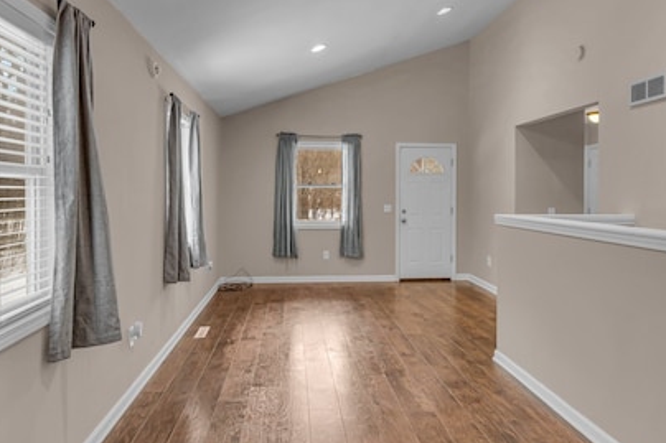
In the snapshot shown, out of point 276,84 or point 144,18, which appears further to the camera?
point 276,84

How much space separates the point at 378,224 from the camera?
6966mm

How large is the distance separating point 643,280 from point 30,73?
9.23ft

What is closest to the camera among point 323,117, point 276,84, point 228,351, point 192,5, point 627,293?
point 627,293

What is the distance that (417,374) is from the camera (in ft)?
11.5

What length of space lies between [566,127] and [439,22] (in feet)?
6.21

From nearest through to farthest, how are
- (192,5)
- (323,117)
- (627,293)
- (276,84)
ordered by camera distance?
(627,293), (192,5), (276,84), (323,117)

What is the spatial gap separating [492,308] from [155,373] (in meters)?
3.55

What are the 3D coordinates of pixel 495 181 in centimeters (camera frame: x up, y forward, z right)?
(51, 624, 205)

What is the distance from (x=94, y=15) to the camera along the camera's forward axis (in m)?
2.44

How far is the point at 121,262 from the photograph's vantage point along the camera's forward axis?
2.84 metres

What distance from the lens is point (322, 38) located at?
4413mm

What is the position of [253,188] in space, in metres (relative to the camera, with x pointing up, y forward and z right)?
(0.47, 6.82, -1.11)

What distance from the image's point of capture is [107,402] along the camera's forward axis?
2691 mm

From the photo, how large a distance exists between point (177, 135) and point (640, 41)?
367 cm

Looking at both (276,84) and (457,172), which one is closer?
(276,84)

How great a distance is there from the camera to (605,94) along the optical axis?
413cm

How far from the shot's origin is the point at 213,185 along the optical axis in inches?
244

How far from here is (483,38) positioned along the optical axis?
647 centimetres

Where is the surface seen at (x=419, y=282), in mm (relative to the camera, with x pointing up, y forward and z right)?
(-836, 6918, 1201)

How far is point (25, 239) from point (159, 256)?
5.49ft

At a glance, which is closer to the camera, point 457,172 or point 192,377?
point 192,377

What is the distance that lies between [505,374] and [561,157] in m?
3.18
